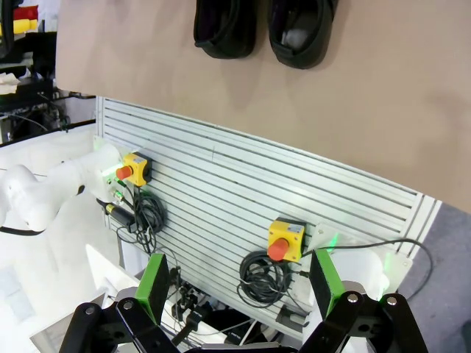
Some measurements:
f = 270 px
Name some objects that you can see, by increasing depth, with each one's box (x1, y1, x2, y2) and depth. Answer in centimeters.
- black shoe: [194, 0, 257, 59]; 30.6 cm
- black shoe: [269, 0, 338, 69]; 32.0 cm
- red object: [268, 238, 289, 261]; 53.9 cm
- yellow object: [268, 218, 306, 262]; 55.9 cm
- coiled black cable: [237, 251, 294, 308]; 67.7 cm
- red object: [116, 166, 133, 180]; 73.1 cm
- yellow object: [124, 154, 152, 187]; 75.4 cm
- coiled black cable: [116, 186, 166, 256]; 84.8 cm

